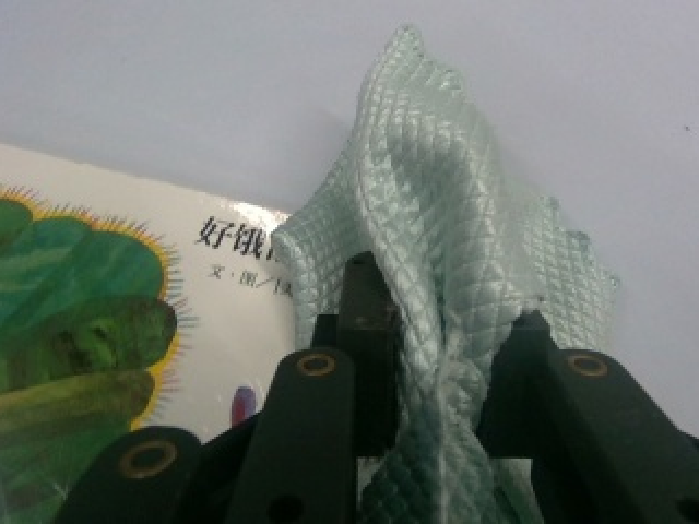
<question>does the camera sit more than 12 centimeters from the pale green quilted cloth at (x=442, y=252)
Answer yes or no.</question>
<answer>No</answer>
<question>From where this photo was taken, how far away is the spot at (x=610, y=57)?</question>
<answer>About 16 centimeters</answer>
<question>I need to know which of the spot at (x=5, y=300) and the spot at (x=33, y=143) is farther from the camera.</question>
<answer>The spot at (x=33, y=143)</answer>
<question>Report the depth difference of the spot at (x=660, y=77) with respect to the spot at (x=372, y=315).</question>
<answer>About 8 centimeters</answer>
